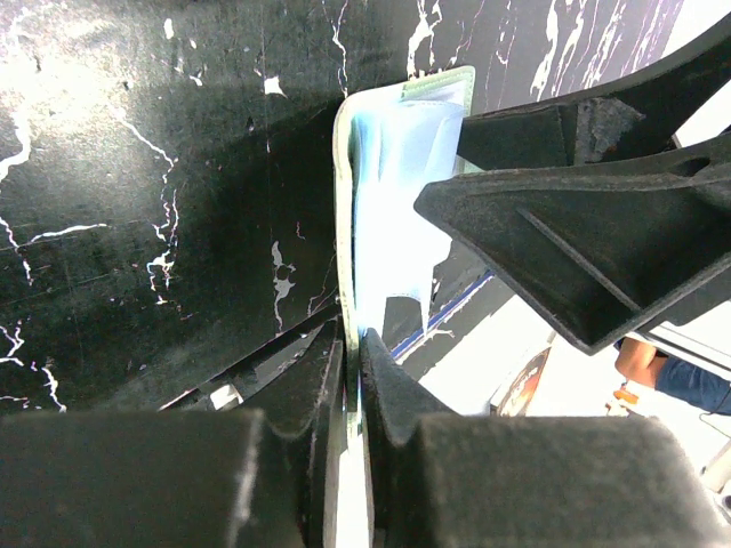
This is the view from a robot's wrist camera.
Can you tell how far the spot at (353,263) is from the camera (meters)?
0.142 meters
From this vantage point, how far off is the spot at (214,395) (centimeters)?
17.4 centimeters
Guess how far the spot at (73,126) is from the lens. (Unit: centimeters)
9.6 centimeters
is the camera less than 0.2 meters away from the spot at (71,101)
yep
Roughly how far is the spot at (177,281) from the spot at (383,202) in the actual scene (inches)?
3.5 inches
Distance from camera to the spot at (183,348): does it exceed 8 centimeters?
yep
